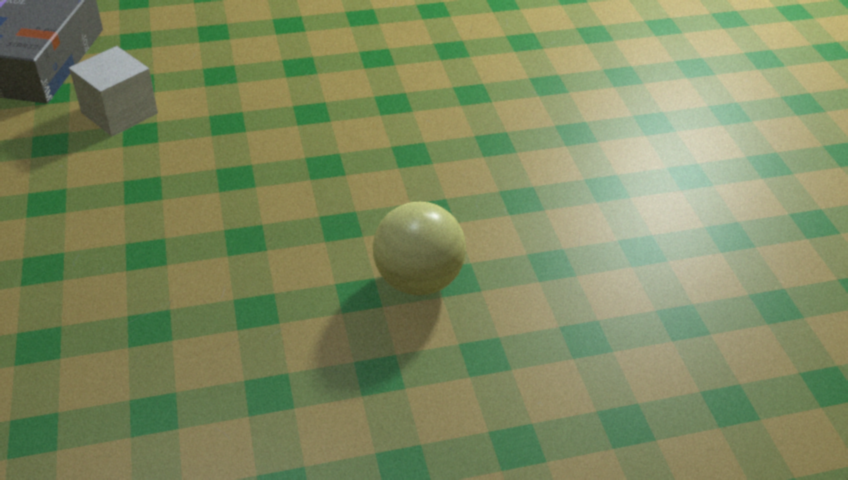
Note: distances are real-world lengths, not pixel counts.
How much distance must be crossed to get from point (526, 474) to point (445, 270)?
0.089 metres

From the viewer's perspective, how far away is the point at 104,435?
0.359m

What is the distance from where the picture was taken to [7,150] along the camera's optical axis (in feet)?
1.561

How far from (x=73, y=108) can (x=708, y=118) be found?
1.107ft

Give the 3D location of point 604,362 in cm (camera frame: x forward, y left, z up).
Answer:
(39.1, -7.4, -5.0)

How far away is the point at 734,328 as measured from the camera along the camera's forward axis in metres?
0.406

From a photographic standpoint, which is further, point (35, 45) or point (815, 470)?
point (35, 45)

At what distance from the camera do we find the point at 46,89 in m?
0.499

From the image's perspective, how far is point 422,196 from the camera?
1.510 feet

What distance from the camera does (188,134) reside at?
1.604 feet

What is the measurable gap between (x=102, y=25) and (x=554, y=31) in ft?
0.875

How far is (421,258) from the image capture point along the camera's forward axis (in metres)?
0.387

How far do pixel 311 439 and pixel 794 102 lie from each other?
333 millimetres

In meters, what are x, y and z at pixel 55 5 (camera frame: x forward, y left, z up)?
(0.521, 0.201, 0.128)

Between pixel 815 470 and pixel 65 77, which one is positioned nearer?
pixel 815 470

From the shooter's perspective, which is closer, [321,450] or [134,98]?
[321,450]

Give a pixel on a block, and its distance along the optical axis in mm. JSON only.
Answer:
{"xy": [114, 90], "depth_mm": 472}

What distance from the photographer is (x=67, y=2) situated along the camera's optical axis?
524 millimetres
